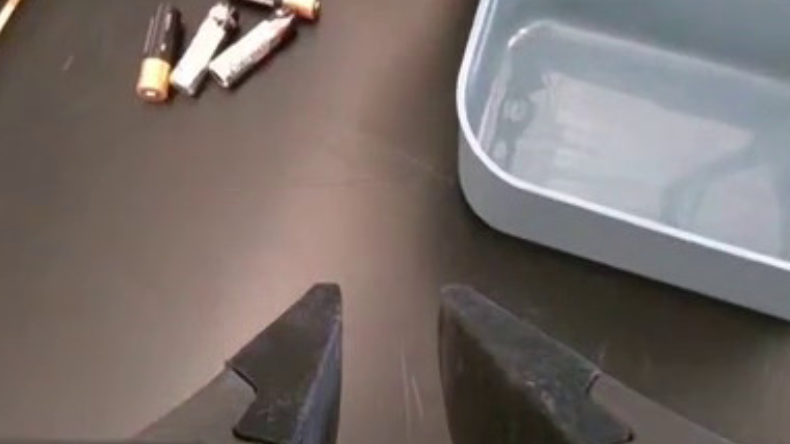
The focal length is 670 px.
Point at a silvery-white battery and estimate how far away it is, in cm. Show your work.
Location: (220, 21)
Edge pixels: (180, 90), (229, 6)
Size in pixels = √((229 - 180)² + (90 - 6)²) = 97 px
Physical size ≈ 5.0 cm
Depth = focal length × physical size / size in pixels = 670 × 5.0 / 97 = 34.5 cm
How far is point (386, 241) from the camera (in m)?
0.304
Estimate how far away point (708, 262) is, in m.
0.235
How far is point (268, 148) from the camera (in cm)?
32.2
